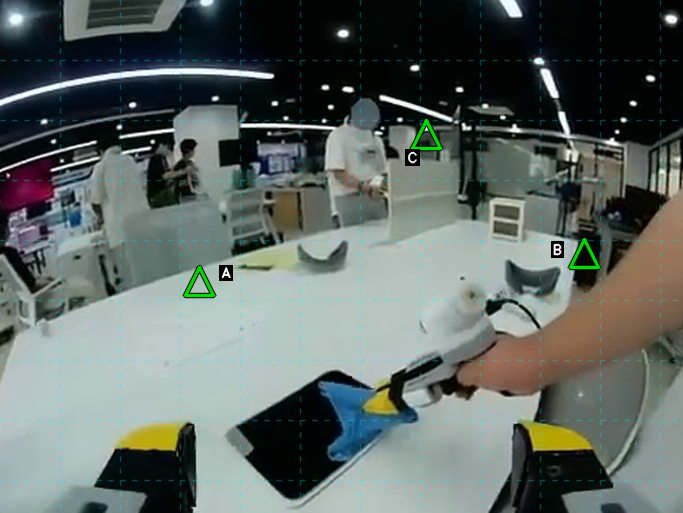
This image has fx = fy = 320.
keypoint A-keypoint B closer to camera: keypoint A
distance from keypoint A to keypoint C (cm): 558
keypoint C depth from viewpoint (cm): 558
